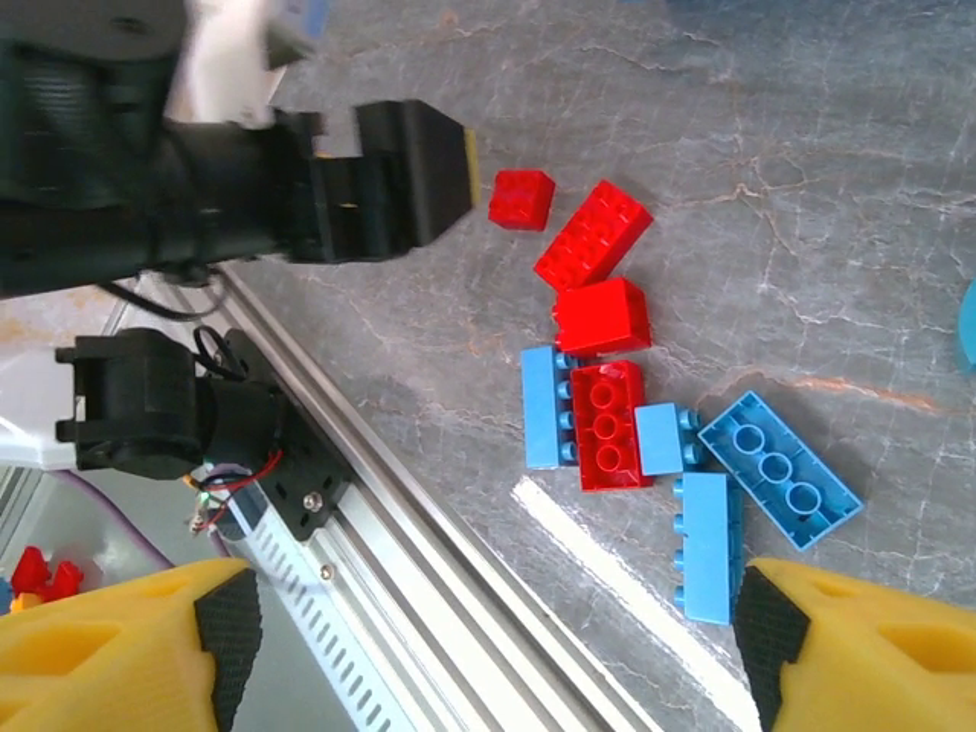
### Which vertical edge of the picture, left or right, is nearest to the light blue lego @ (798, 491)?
Right

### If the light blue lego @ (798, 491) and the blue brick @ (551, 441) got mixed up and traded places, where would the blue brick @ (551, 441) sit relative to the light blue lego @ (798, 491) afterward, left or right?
Right

